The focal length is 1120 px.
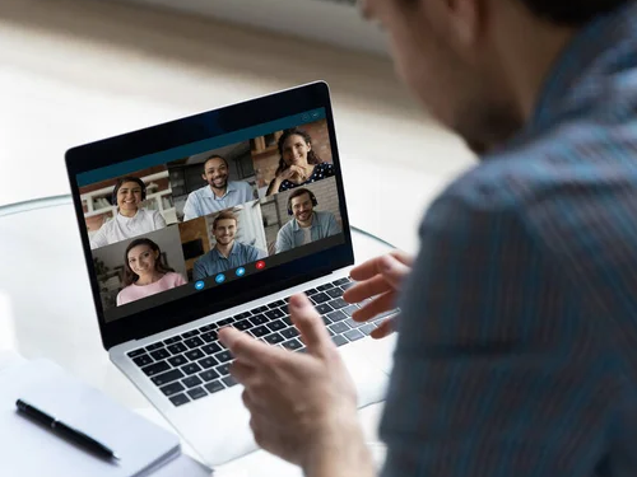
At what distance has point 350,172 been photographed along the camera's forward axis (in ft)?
8.88

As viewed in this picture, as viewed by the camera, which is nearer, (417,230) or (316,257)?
(417,230)

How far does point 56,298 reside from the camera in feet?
4.86

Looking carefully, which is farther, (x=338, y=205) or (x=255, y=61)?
(x=255, y=61)

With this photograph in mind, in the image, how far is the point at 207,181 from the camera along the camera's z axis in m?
1.32

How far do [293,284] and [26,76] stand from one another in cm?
201

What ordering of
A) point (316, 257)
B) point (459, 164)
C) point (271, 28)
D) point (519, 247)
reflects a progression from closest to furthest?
point (519, 247)
point (316, 257)
point (459, 164)
point (271, 28)

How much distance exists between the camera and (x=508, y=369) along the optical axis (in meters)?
0.66

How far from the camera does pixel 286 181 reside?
1.36m

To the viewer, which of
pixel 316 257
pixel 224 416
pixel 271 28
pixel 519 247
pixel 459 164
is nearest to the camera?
pixel 519 247

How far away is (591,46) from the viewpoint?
671mm

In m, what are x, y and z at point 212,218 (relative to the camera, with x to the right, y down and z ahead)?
(-0.13, -0.02, 1.33)

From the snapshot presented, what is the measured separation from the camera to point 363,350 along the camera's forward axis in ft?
4.17

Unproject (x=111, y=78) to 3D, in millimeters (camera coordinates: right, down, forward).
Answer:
(-581, -450, 3136)

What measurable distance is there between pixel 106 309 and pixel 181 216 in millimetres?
139

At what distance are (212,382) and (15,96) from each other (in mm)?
2046

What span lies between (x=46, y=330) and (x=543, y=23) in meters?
0.86

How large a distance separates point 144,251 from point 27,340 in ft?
0.62

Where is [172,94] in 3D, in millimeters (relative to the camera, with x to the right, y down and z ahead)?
(-397, -391, 3042)

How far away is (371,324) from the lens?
1299 millimetres

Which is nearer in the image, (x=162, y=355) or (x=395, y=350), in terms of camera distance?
(x=395, y=350)

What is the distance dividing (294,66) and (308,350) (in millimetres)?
2205

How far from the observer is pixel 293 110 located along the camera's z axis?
1351mm
